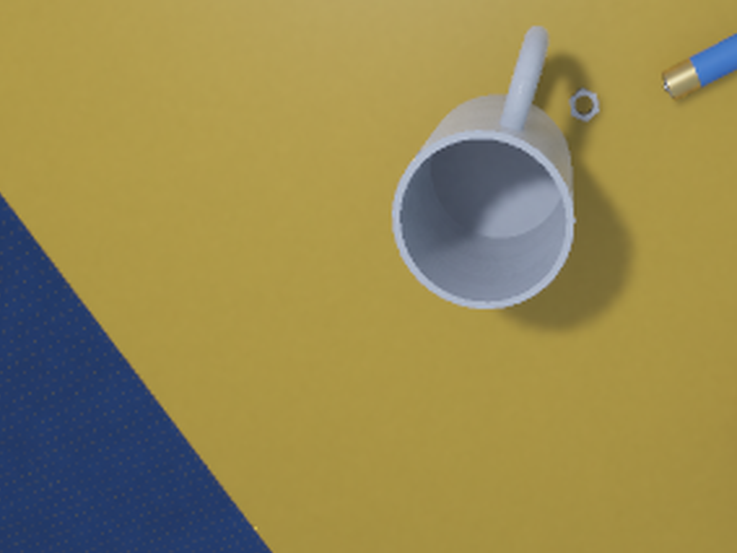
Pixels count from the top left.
true distance the mug at [489, 196] to the nut at [590, 112]	6.3 cm
measured depth of the battery at [720, 61]	39.2 cm
distance from camera to the mug at [489, 196]	44.4 cm
